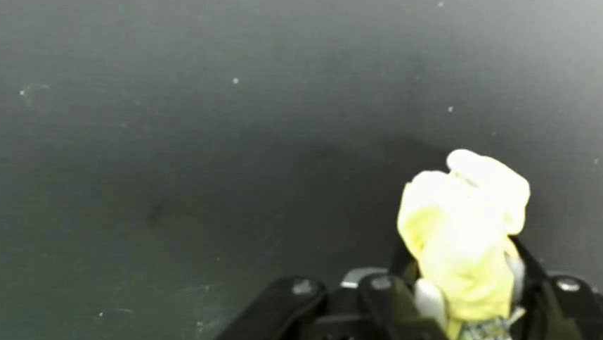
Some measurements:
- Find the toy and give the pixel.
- 467,244
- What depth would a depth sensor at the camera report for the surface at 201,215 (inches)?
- It's 6.9 inches away.
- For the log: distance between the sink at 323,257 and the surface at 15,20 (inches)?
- The camera can't see the sink from here.
